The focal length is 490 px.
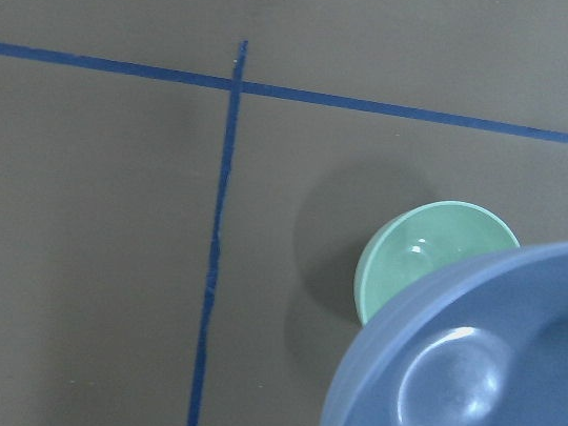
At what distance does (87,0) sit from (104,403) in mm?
336

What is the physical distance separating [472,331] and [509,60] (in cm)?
36.5

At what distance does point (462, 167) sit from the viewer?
47.0 cm

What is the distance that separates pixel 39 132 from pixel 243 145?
166 millimetres

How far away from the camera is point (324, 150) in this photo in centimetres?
44.3

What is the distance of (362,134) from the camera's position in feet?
1.473

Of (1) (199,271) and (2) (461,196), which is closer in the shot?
(1) (199,271)

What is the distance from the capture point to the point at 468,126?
47.0 cm

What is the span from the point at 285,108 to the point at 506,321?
28.7cm

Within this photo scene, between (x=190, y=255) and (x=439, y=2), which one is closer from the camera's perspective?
(x=190, y=255)

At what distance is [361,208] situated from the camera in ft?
1.485

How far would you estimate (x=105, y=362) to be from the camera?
1.359 ft

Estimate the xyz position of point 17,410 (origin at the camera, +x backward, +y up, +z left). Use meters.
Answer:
(-0.403, -0.164, 0.221)

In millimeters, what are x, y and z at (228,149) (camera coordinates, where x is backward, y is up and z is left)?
(-425, 55, 48)

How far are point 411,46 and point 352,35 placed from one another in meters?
0.058

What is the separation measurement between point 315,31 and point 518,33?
20.3 centimetres

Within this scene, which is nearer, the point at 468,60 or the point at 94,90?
the point at 94,90

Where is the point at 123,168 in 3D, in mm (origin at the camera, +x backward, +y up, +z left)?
(-409, 37, 135)

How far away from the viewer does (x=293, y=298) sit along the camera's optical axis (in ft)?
1.456

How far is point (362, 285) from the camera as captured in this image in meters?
0.401

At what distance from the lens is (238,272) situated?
432 mm
